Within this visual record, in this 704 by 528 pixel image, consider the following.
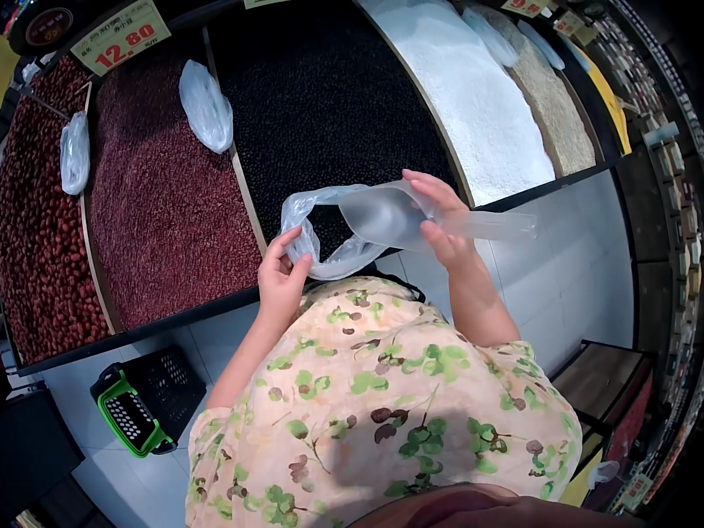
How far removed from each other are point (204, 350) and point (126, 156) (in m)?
1.185

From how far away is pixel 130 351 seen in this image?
3.658 ft

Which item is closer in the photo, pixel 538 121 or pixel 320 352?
pixel 320 352

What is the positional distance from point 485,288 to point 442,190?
0.501 ft

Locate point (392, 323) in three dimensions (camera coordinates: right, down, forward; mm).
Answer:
(56, 80, 357)

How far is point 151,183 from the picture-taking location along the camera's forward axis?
386 mm

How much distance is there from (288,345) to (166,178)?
39.3 cm

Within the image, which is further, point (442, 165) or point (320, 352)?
point (442, 165)

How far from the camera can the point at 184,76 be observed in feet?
1.209

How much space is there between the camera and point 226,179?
44.7cm

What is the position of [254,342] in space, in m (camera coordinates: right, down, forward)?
(-0.131, 0.108, 0.339)

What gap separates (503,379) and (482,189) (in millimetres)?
484

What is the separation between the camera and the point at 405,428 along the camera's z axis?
0.186 metres

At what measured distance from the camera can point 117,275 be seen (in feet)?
1.361

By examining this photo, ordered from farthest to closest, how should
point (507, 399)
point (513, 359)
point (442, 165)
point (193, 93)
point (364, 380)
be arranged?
point (442, 165)
point (193, 93)
point (513, 359)
point (364, 380)
point (507, 399)

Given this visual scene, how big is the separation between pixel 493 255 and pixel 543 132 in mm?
1018

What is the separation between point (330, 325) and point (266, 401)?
5.69 inches

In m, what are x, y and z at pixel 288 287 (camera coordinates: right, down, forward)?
(-0.081, 0.030, 0.339)

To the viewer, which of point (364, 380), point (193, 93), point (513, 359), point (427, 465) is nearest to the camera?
point (427, 465)

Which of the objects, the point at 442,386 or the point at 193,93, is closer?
the point at 442,386

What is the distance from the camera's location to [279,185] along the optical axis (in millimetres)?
466

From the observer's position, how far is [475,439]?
16.3cm

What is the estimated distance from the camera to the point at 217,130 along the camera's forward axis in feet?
1.279
